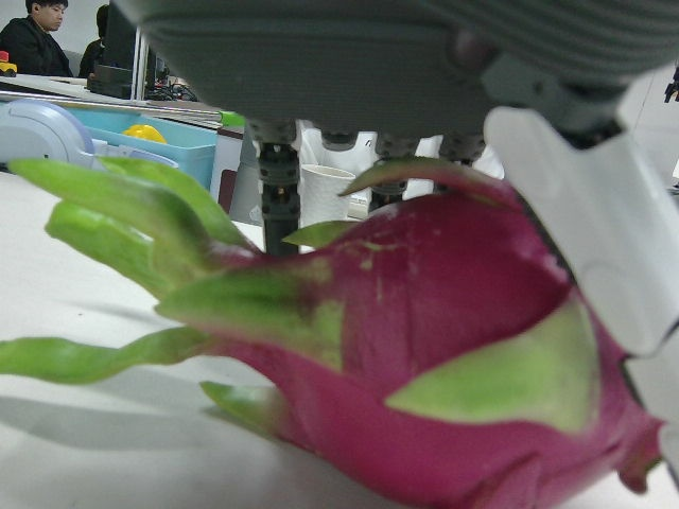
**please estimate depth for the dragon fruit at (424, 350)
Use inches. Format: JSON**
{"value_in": 4.2}

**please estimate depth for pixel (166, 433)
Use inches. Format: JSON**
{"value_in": 6.7}

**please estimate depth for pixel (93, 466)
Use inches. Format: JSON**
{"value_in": 6.0}

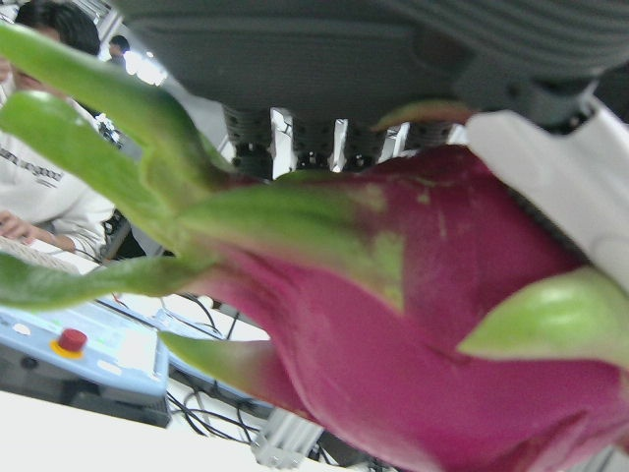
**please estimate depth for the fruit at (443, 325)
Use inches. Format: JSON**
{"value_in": 3.4}

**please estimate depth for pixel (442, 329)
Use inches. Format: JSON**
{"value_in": 3.5}

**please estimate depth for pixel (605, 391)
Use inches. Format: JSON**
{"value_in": 3.5}

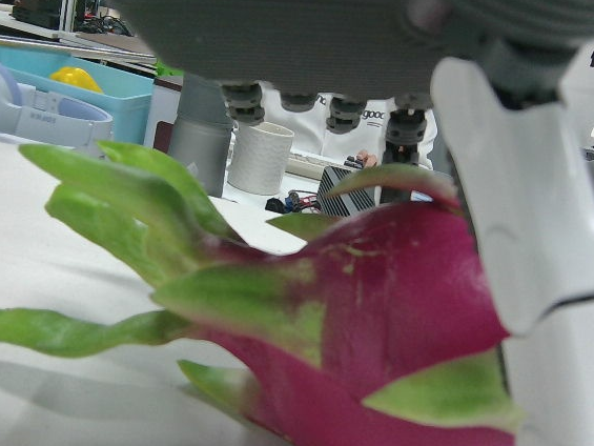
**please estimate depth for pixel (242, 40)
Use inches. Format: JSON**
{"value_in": 3.4}

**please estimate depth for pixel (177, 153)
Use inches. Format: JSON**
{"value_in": 23.3}

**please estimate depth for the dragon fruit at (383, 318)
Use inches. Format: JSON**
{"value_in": 4.3}

